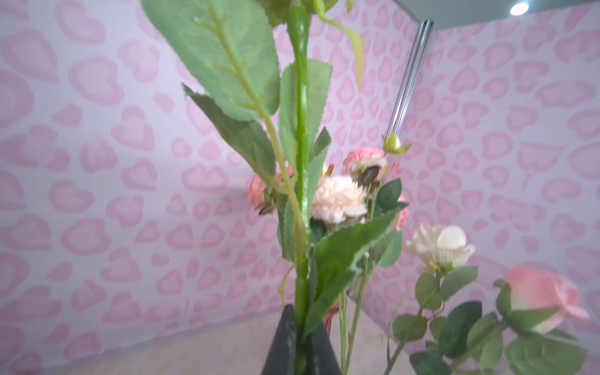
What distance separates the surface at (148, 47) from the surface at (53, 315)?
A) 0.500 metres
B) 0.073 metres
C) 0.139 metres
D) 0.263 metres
A)
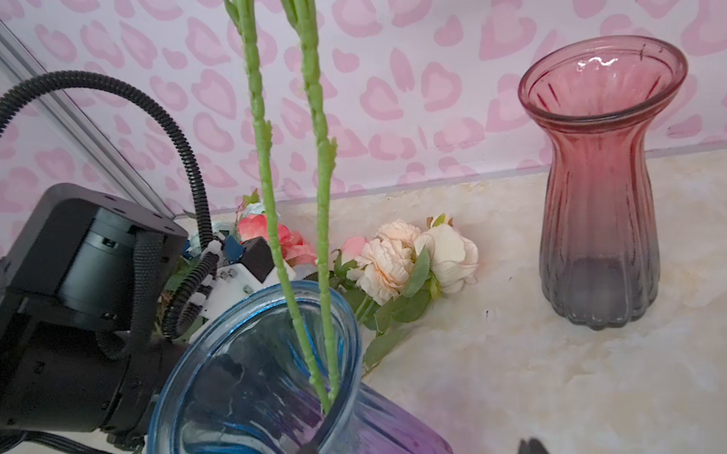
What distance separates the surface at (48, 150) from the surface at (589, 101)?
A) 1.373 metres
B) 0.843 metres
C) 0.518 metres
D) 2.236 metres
B)
